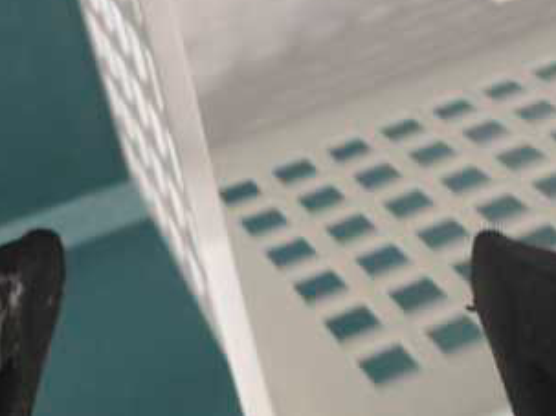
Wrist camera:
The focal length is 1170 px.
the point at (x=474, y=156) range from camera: 281 mm
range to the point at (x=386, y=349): 235 mm
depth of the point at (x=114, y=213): 297 mm
